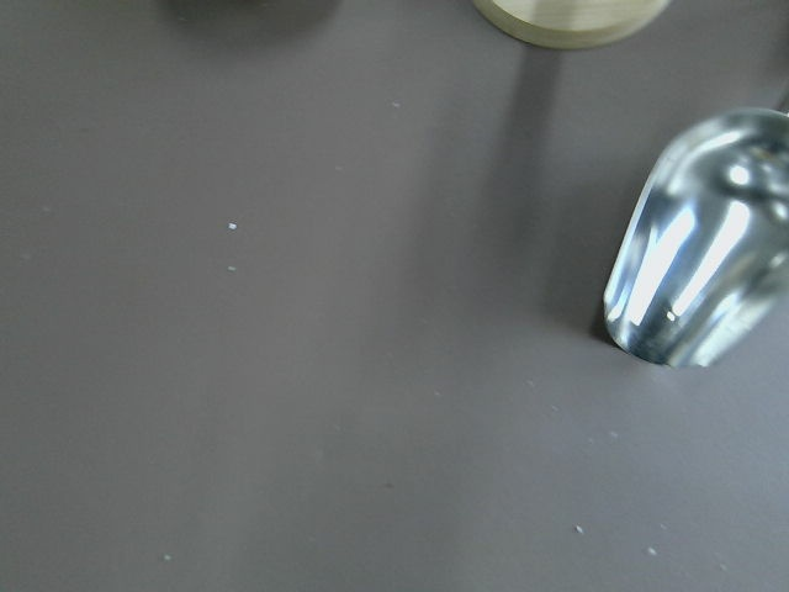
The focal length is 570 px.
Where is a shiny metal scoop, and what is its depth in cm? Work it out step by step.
Position in the image: (699, 271)
Opposite edges: (696, 126), (696, 364)
Size in pixels = 364 - 126 = 238 px
Real size ~ 13.2 cm
Distance = focal length * real size / size in pixels = 570 * 13.2 / 238 = 31.6 cm
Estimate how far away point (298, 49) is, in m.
0.388
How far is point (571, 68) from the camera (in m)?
0.372
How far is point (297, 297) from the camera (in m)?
0.351
